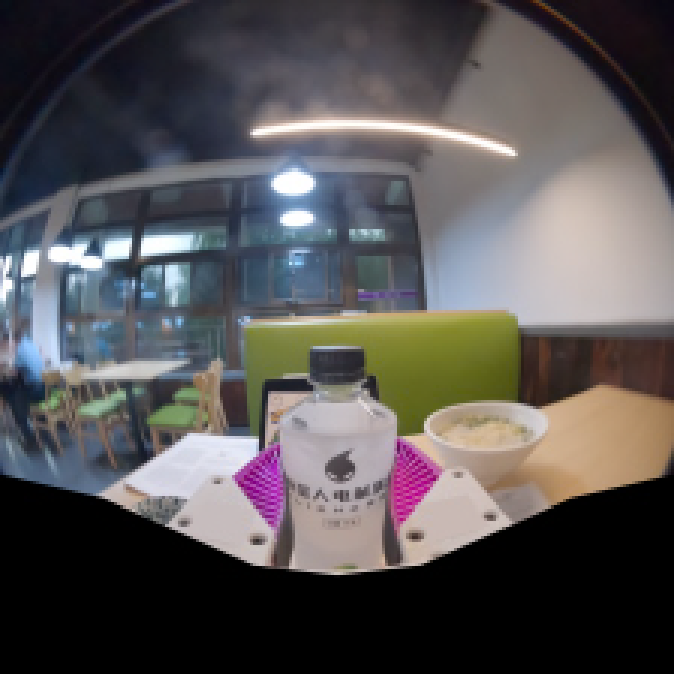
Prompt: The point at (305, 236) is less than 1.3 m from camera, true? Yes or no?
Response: no

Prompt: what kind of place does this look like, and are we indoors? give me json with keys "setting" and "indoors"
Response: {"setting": "restaurant or cafe", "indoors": true}

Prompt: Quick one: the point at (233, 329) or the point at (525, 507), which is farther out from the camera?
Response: the point at (233, 329)

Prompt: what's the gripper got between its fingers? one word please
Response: bottle

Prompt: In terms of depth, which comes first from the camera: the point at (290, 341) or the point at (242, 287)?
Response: the point at (290, 341)

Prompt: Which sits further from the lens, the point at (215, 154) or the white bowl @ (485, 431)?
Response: the point at (215, 154)

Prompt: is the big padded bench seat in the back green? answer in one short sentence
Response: yes, the bench seat is green.

